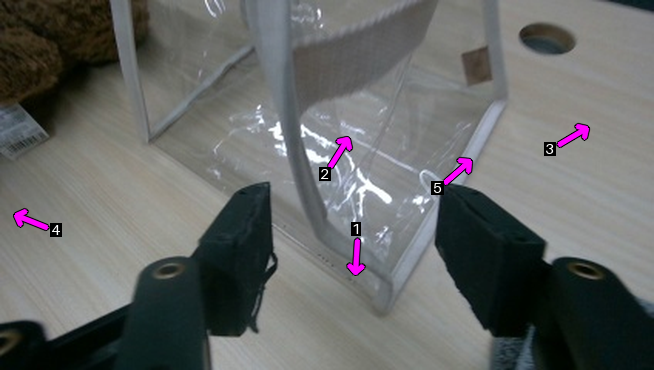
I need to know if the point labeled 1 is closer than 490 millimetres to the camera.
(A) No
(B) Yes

B

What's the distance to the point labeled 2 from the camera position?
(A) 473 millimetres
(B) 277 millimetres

B

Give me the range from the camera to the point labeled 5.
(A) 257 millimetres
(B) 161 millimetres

A

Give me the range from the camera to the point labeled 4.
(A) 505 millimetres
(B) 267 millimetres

B

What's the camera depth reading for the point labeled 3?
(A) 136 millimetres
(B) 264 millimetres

B

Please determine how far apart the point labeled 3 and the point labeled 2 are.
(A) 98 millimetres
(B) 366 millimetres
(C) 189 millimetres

C

